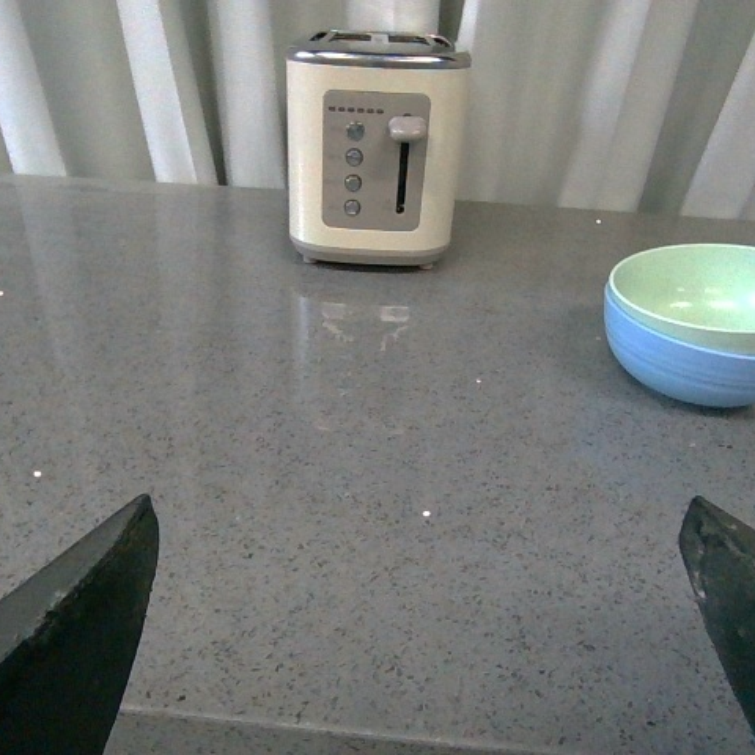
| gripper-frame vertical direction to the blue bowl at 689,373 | down |
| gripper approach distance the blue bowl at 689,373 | 24.6 cm |
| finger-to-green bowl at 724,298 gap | 44.7 cm |
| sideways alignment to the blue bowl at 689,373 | right by 19.0 cm |
